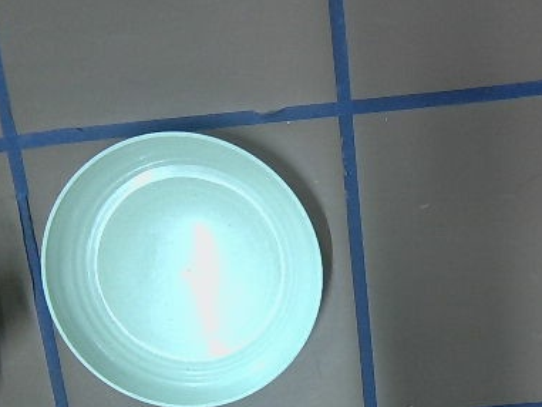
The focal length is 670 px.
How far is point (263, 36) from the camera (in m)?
0.455
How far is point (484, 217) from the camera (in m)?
0.481
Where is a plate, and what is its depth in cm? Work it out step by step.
Pixel: (182, 269)
Edge pixels: (41, 270), (322, 270)
Apparent size = 322 - 41 = 281 px
True size: about 19.7 cm
Depth = focal length * true size / apparent size = 670 * 19.7 / 281 = 47.0 cm
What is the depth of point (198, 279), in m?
0.487
